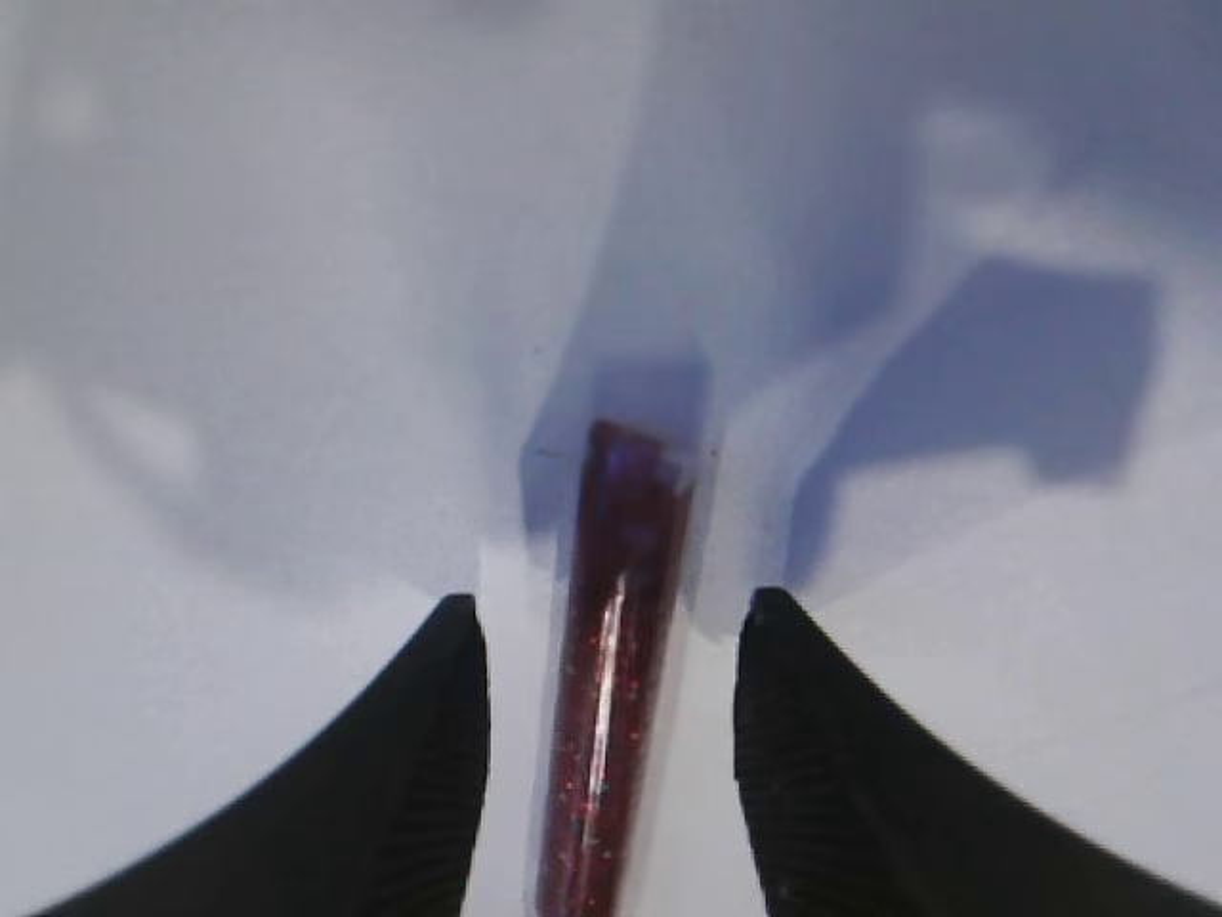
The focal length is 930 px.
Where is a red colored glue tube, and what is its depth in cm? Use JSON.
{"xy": [634, 482], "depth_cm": 11.3}
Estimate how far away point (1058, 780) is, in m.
0.14
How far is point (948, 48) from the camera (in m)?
0.09
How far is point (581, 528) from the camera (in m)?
0.12
